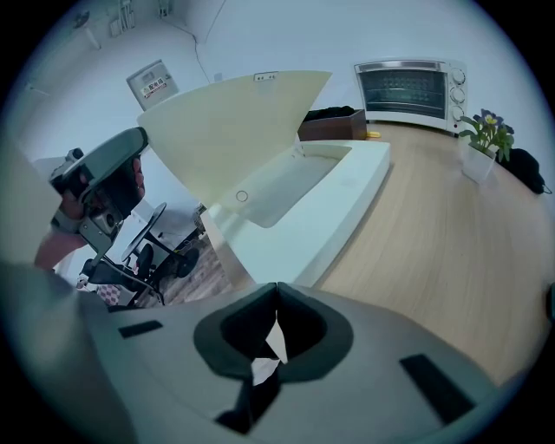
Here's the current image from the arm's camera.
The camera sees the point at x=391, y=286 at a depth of 4.1 in.
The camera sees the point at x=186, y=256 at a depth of 62.3 in.
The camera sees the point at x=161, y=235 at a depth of 58.4 in.
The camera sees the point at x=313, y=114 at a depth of 13.9 in.
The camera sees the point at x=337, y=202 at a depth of 5.4 in.
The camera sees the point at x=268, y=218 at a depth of 9.8 in.
